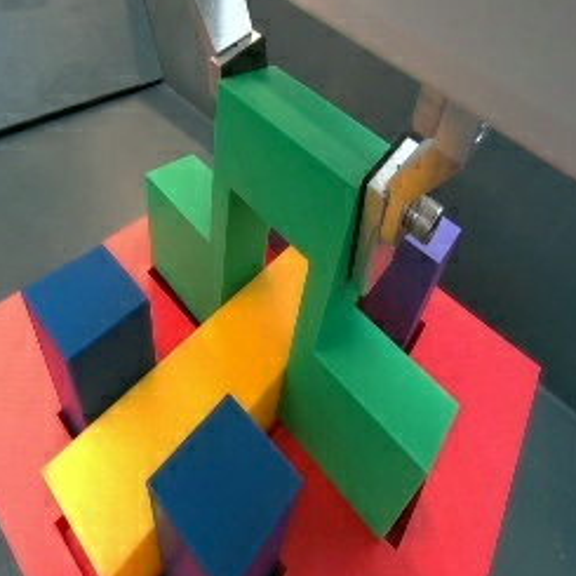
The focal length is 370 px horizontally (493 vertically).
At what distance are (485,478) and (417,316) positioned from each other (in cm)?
6.5

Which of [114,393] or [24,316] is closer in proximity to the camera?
[114,393]

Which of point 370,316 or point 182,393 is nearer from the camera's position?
point 182,393

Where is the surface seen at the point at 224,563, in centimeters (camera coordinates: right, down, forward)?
(-1.5, 4.9, 8.7)

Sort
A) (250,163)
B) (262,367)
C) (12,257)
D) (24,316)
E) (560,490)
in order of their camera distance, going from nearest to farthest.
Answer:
(250,163) < (262,367) < (24,316) < (560,490) < (12,257)

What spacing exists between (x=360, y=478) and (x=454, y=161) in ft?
0.314

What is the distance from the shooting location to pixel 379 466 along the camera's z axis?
13.2 cm

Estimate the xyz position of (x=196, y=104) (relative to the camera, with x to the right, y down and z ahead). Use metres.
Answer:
(-0.108, -0.163, 0.429)

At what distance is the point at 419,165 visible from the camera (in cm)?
9.2

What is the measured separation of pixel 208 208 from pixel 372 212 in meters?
0.094

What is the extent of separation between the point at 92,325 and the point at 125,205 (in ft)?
0.733

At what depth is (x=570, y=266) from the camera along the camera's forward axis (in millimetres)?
255

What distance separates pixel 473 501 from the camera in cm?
16.6

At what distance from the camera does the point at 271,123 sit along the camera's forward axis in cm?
11.2

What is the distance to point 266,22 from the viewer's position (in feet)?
1.165

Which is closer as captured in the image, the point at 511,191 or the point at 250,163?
the point at 250,163

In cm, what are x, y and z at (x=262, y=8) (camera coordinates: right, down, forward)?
(-2.5, -20.6, 35.4)

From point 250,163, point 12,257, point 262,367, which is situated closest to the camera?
point 250,163

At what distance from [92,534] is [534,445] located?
0.894ft

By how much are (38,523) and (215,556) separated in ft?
0.289

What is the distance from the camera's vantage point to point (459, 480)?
0.171 metres

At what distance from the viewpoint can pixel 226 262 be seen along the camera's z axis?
0.159 meters

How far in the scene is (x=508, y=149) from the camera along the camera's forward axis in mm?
261
